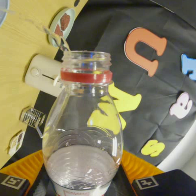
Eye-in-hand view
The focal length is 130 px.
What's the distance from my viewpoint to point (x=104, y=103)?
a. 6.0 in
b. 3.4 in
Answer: b
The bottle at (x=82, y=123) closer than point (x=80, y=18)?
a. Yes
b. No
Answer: a
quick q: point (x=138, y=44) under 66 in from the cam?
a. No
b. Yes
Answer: b
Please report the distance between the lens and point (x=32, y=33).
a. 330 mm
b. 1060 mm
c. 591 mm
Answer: a
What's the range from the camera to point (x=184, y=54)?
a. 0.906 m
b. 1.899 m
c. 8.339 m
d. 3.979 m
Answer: a
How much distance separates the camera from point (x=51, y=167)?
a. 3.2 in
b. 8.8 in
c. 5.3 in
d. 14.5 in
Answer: a
